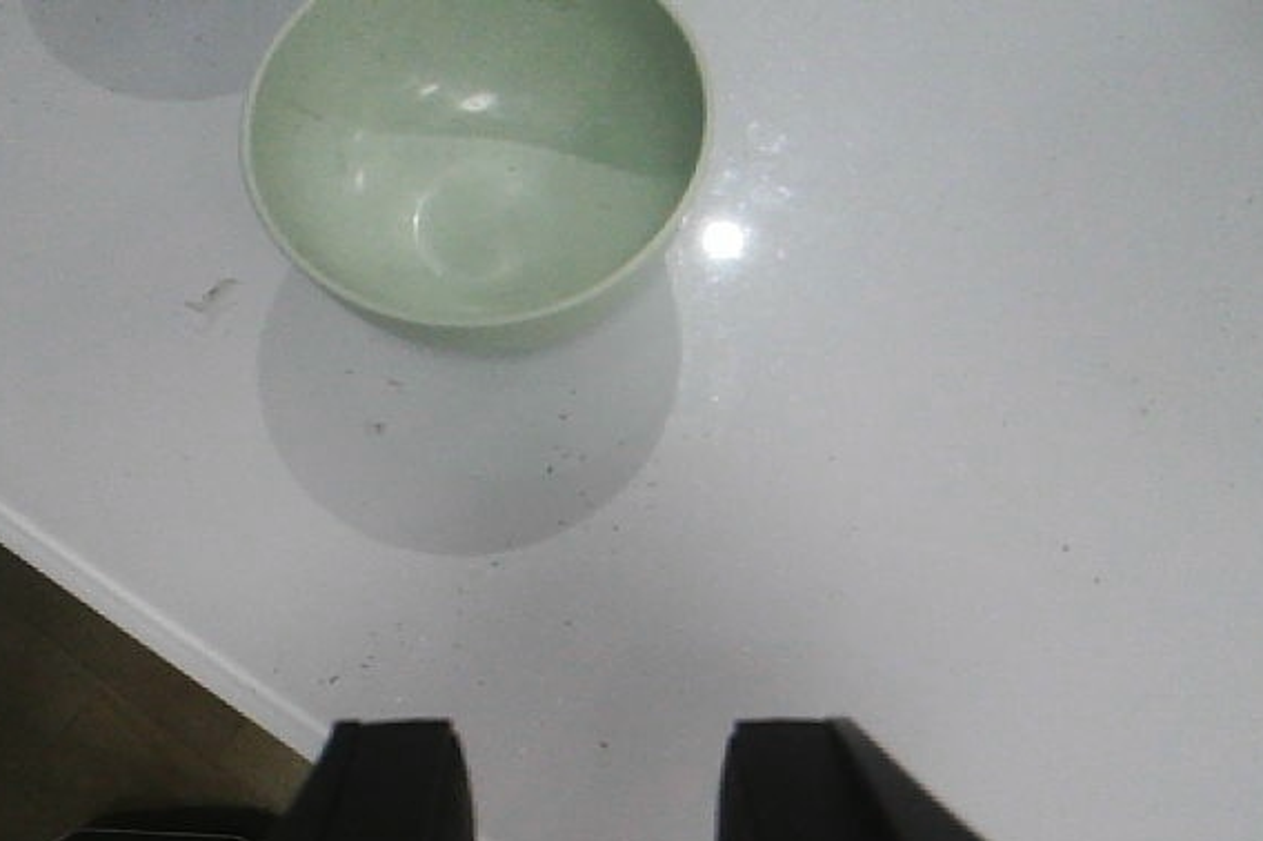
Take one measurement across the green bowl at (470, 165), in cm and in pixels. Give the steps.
Real size ≈ 12.7 cm
Edge pixels: (245, 165), (699, 165)
Apparent size = 699 - 245 = 454 px
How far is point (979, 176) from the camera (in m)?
0.37
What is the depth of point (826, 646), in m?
0.32
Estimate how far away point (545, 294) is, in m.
0.36
